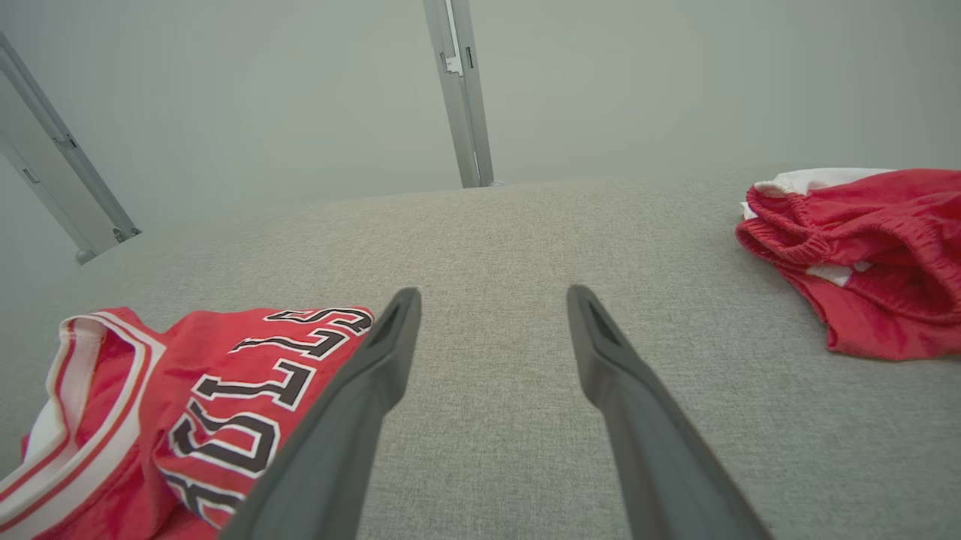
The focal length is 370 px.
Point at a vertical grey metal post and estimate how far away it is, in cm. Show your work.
Position in the image: (465, 121)
Opposite edges: (443, 95), (480, 88)
Size in pixels = sqrt((480 - 443)^2 + (95 - 88)^2) = 38 px
Physical size ≈ 7.3 cm
Depth = focal length * physical size / size in pixels = 370 * 7.3 / 38 = 71.1 cm
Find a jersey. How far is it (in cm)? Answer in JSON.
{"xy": [175, 409], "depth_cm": 16.7}
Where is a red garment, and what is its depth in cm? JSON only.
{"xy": [875, 226], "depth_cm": 20.0}
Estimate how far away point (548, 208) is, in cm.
38.2
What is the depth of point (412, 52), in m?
0.687
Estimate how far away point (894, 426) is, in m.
0.165
